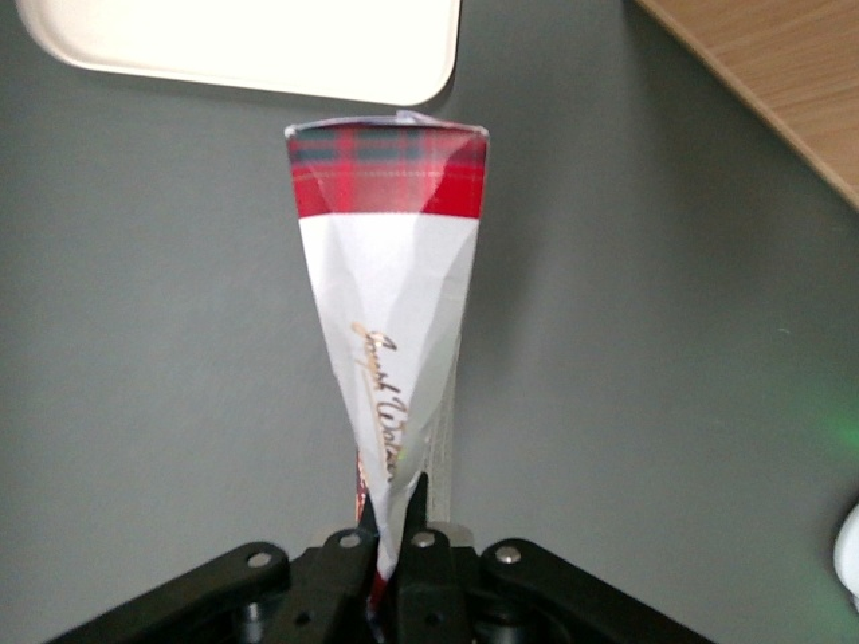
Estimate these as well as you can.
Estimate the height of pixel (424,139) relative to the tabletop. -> Approx. 27.3 centimetres.
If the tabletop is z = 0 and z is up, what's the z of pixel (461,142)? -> Approx. 27.3 centimetres.
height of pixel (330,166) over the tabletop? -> Approx. 26.9 centimetres.
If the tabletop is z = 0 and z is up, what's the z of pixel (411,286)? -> Approx. 27.9 centimetres.
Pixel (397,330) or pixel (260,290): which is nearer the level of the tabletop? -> Pixel (260,290).
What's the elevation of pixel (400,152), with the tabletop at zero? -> Approx. 27.3 centimetres.
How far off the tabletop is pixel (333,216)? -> Approx. 27.2 centimetres.
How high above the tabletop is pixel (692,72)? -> Approx. 0.0 centimetres.
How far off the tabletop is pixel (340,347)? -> Approx. 27.8 centimetres.
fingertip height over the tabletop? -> Approx. 24.6 centimetres.
